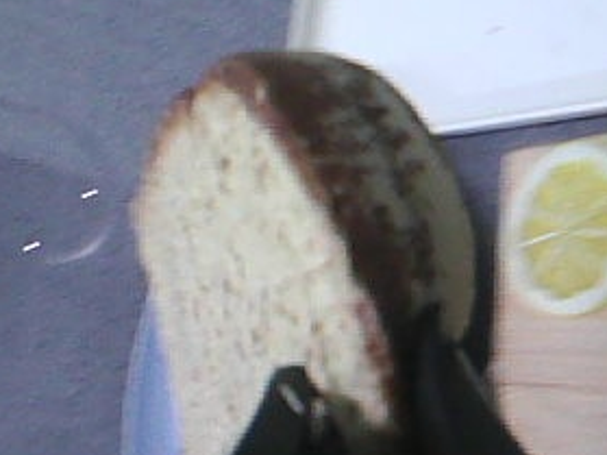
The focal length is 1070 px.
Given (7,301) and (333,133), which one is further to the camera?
(7,301)

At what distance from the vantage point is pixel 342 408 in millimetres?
102

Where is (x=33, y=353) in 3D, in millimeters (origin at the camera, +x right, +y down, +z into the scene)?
(-169, 78, 692)

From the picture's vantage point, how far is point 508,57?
0.411 meters

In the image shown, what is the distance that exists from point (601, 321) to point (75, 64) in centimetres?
53.0

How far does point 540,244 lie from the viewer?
350 mm

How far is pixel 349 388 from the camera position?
104 mm

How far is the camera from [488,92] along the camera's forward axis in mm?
415

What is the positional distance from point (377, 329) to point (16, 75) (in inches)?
31.70

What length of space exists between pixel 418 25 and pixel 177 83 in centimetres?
21.2

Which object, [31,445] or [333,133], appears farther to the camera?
[31,445]

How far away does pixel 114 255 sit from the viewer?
63.7 centimetres

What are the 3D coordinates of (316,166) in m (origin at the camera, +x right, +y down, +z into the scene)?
(0.001, -0.006, 0.108)

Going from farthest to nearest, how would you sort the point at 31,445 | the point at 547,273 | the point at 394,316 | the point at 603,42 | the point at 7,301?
the point at 7,301
the point at 31,445
the point at 603,42
the point at 547,273
the point at 394,316

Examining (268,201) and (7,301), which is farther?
(7,301)

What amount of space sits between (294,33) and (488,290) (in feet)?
0.640

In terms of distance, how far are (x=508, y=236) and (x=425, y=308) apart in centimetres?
26.4

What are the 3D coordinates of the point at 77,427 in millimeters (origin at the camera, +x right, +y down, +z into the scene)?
(-126, 111, 618)

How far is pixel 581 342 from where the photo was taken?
0.333 metres

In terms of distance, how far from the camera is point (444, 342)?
0.104m

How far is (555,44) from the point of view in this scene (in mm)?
392

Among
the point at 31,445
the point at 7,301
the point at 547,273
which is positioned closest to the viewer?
the point at 547,273
